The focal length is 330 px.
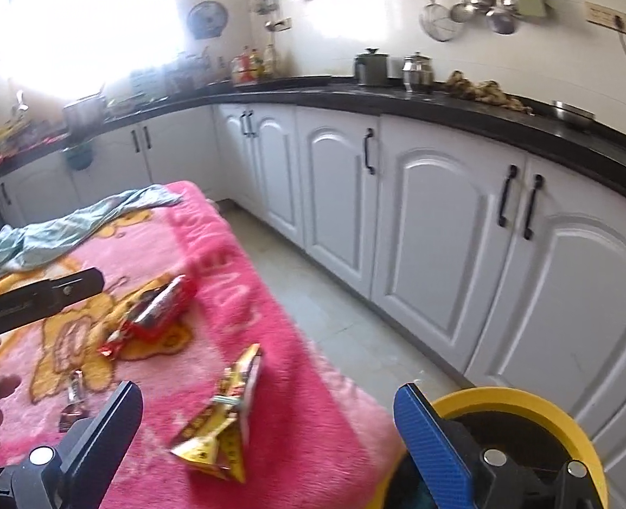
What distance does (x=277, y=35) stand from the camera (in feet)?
6.070

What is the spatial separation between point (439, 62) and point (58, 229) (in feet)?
4.488

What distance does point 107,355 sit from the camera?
0.292 m

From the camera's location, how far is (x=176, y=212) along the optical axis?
59.9cm

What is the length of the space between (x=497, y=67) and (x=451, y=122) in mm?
620

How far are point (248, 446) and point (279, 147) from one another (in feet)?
3.915

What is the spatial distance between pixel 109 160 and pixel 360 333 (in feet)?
4.798

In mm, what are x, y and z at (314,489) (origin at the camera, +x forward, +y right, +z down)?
(188, 6, 160)

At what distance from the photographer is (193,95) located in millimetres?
1769

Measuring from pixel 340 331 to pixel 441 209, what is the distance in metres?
0.570

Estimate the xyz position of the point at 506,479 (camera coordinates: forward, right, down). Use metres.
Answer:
(0.058, 0.051, 0.052)

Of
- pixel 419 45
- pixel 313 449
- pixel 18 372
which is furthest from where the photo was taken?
pixel 419 45

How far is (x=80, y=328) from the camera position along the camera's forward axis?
33.0 cm

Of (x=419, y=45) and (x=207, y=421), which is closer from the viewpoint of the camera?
(x=207, y=421)

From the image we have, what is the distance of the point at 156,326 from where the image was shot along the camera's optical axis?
1.017ft

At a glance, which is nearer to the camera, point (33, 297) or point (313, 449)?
point (33, 297)

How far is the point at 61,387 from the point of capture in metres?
0.250

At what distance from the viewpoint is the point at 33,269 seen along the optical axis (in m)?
0.460

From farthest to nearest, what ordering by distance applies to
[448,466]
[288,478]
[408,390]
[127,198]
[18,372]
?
[127,198], [18,372], [288,478], [408,390], [448,466]

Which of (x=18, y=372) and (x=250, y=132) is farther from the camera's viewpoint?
(x=250, y=132)

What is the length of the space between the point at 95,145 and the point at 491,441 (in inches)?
73.14

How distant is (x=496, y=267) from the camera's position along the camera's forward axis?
2.091 feet

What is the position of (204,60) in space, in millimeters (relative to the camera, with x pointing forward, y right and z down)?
(1918, -682, -1359)
